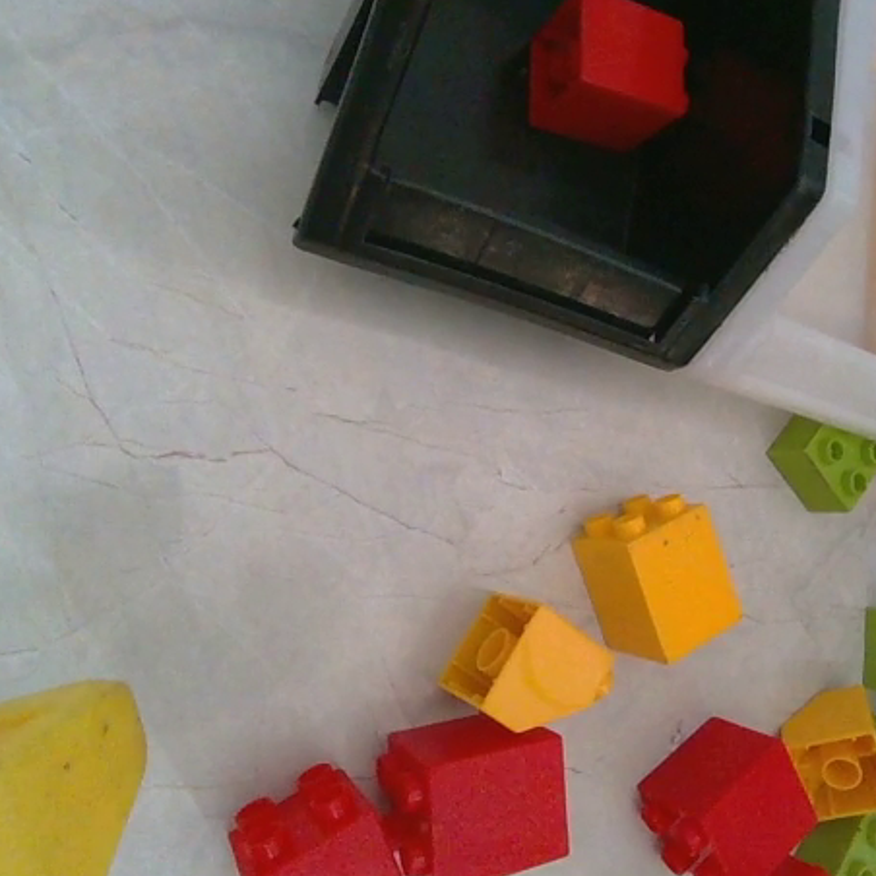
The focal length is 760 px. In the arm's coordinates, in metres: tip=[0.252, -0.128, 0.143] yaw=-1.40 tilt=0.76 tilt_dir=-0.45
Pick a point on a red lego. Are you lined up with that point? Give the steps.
Red lego: pixel (609, 59)
Spot straight below the gripper: (286, 622)
Gap right in the picture ≈ 0.078 m
Gap up in the picture ≈ 0.163 m
Picture right, in the arm's axes = (cos(yaw), sin(yaw)) = (cos(-1.40), sin(-1.40)) = (0.170, -0.985)
Picture up, in the arm's axes = (-sin(yaw), cos(yaw)) = (0.985, 0.170)
Move = gap right · picture right + gap up · picture up = 0.078 · (0.170, -0.985) + 0.163 · (0.985, 0.170) = (0.174, -0.049) m
Goal = tip + move = (0.252, -0.128) + (0.174, -0.049) = (0.426, -0.177) m
Length of the move = √(0.174² + (-0.049)²) = 0.181 m
Lined up (within 0.02 m)? 0.181 ≥ 0.02, so no
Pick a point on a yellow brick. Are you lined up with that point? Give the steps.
Yellow brick: pixel (652, 563)
Spot straight below the gripper: (286, 622)
Gap right in the picture ≈ 0.095 m
Gap up in the picture ≈ 0.015 m
Picture right, in the arm's axes = (cos(yaw), sin(yaw)) = (cos(-1.40), sin(-1.40)) = (0.170, -0.985)
Picture up, in the arm's axes = (-sin(yaw), cos(yaw)) = (0.985, 0.170)
Move = gap right · picture right + gap up · picture up = 0.095 · (0.170, -0.985) + 0.015 · (0.985, 0.170) = (0.031, -0.091) m
Goal = tip + move = (0.252, -0.128) + (0.031, -0.091) = (0.283, -0.219) m
Length of the move = √(0.031² + (-0.091)²) = 0.096 m
Lined up (within 0.02 m)? 0.096 ≥ 0.02, so no
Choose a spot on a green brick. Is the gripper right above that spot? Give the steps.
Green brick: pixel (828, 466)
Spot straight below the gripper: (286, 622)
Gap right in the picture ≈ 0.184 m
Gap up in the picture ≈ 0.047 m
Picture right, in the arm's axes = (cos(yaw), sin(yaw)) = (cos(-1.40), sin(-1.40)) = (0.170, -0.985)
Picture up, in the arm's axes = (-sin(yaw), cos(yaw)) = (0.985, 0.170)
Move = gap right · picture right + gap up · picture up = 0.184 · (0.170, -0.985) + 0.047 · (0.985, 0.170) = (0.078, -0.173) m
Goal = tip + move = (0.252, -0.128) + (0.078, -0.173) = (0.330, -0.301) m
Length of the move = √(0.078² + (-0.173)²) = 0.190 m
Lined up (within 0.02 m)? 0.190 ≥ 0.02, so no
